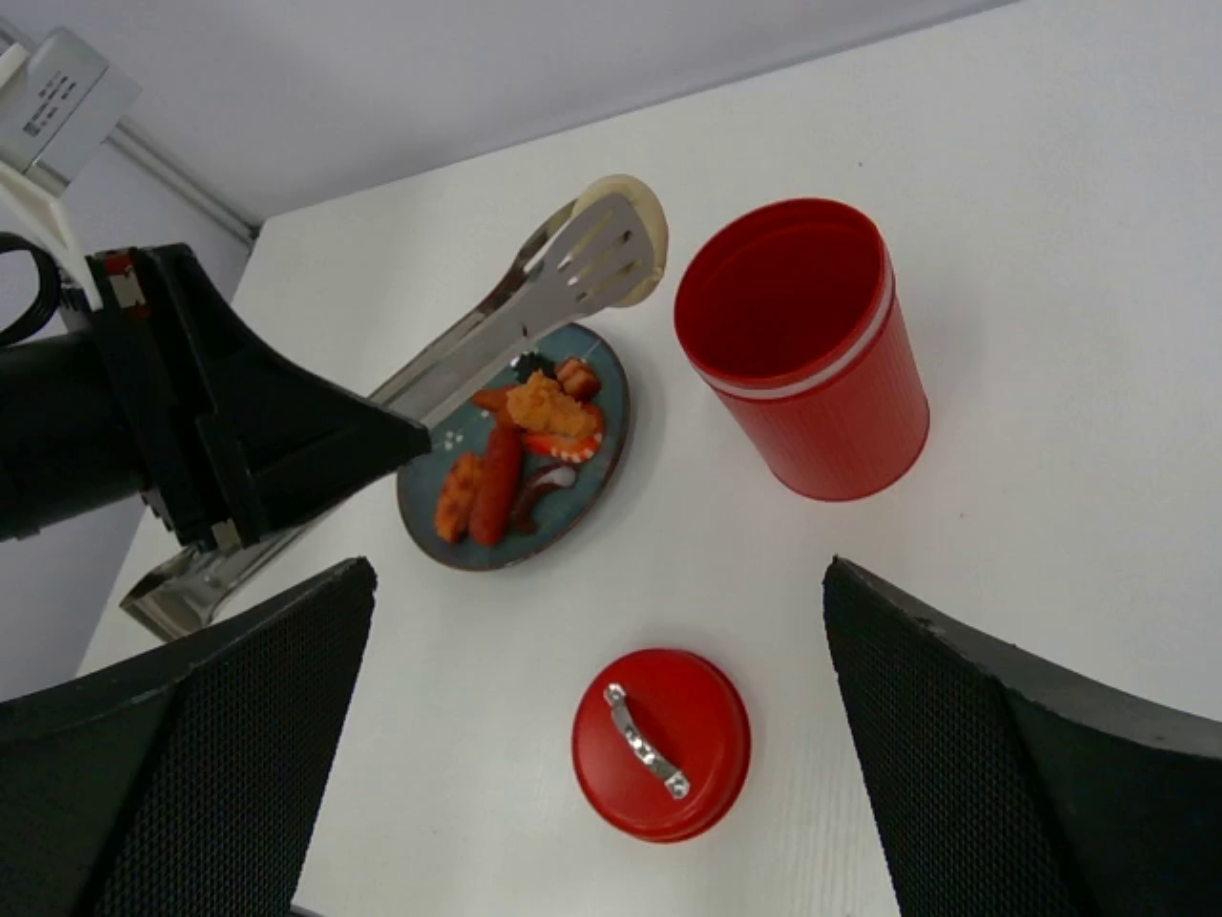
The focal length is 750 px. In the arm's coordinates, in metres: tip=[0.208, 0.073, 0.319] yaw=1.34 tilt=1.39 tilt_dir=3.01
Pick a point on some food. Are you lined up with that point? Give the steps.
Food: at (461, 486)
Where the gripper would land if it went straight down: (863, 751)
Error right in the picture ~ -0.262 m
Error up in the picture ~ 0.202 m
Picture right, in the arm's axes = (cos(yaw), sin(yaw)) = (cos(1.34), sin(1.34)) = (0.229, 0.973)
Picture up, in the arm's axes = (-sin(yaw), cos(yaw)) = (-0.973, 0.229)
Move = error right * picture right + error up * picture up = -0.262 * (0.229, 0.973) + 0.202 * (-0.973, 0.229) = (-0.257, -0.209) m
New position = tip + move = (0.208, 0.073) + (-0.257, -0.209) = (-0.049, -0.136) m
Distance to move = sqrt((-0.257)**2 + (-0.209)**2) = 0.331 m
Lined up (within 0.02 m)? 0.331 >= 0.02, so no
